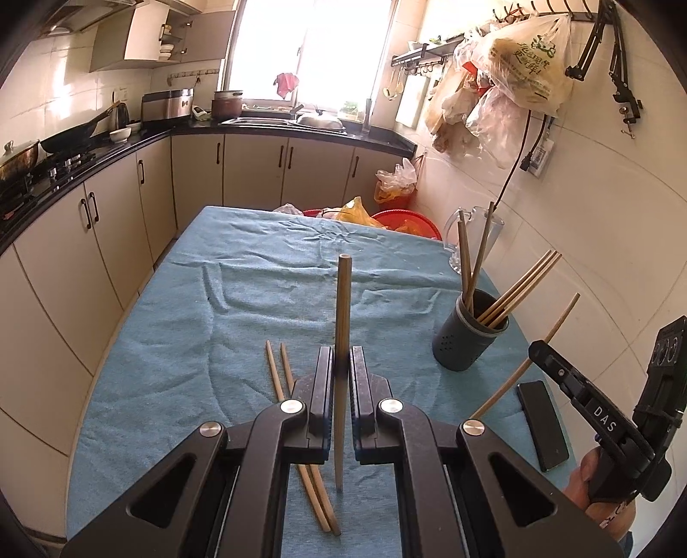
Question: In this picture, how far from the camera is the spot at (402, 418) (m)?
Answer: about 0.068 m

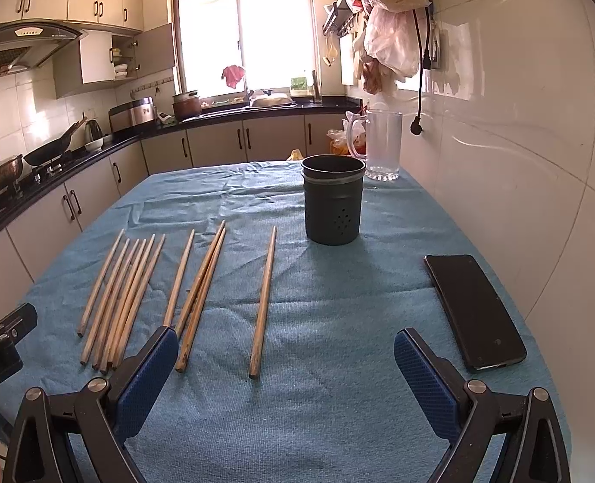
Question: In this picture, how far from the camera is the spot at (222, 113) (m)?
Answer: about 1.627 m

